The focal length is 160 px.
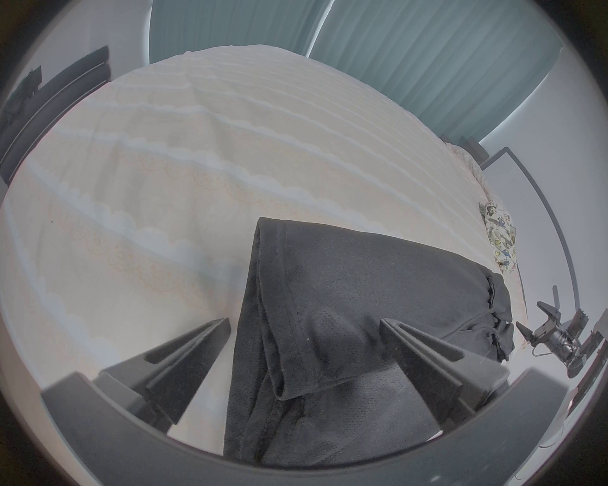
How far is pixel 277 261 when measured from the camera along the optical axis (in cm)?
9.5

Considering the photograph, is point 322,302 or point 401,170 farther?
point 401,170

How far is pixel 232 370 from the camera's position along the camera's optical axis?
7.1 centimetres

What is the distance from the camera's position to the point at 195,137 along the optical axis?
126 mm

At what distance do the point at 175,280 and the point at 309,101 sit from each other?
34.3cm

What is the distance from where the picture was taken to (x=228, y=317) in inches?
3.29

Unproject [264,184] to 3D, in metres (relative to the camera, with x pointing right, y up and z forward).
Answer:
(-0.032, 0.049, 0.130)

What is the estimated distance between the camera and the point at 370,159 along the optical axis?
0.220 metres

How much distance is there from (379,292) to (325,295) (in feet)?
0.157

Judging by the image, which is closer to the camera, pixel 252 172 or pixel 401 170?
pixel 252 172

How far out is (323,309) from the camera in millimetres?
89

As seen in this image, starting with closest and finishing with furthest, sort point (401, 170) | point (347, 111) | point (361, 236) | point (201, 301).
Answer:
point (201, 301) → point (361, 236) → point (401, 170) → point (347, 111)

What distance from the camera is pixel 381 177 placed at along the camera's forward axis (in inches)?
8.24

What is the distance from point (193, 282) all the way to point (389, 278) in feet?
0.459

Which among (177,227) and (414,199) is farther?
(414,199)

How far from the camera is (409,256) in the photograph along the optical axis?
5.65 inches

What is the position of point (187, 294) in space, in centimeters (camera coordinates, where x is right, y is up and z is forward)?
(-6.6, -3.0, 8.0)

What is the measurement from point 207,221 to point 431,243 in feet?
0.850

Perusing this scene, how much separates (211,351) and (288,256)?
0.223 feet

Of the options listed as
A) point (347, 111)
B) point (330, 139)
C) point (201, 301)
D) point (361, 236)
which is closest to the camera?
point (201, 301)

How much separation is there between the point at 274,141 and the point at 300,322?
173mm

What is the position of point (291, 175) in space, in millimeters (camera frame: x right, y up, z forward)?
(-11, 62, 146)

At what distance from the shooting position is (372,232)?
0.502 feet
